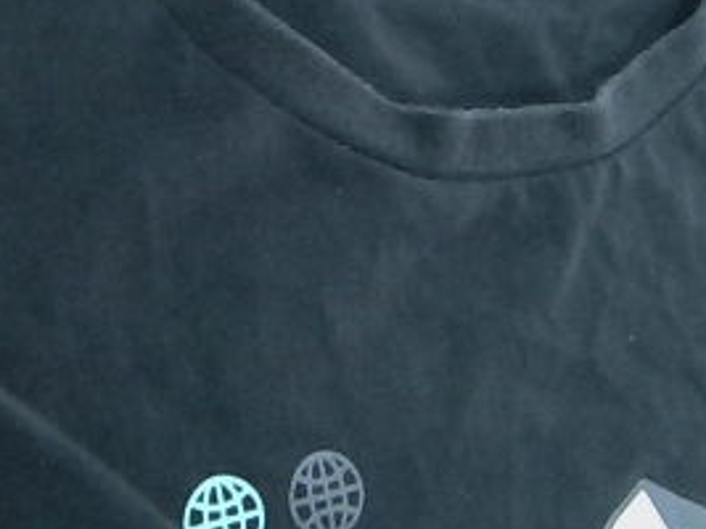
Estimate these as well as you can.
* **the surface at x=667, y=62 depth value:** 31.7cm
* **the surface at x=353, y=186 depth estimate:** 27.2cm
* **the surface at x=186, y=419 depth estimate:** 24.8cm
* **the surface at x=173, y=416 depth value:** 24.7cm
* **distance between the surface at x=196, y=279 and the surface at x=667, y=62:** 14.0cm
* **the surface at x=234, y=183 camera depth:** 26.0cm
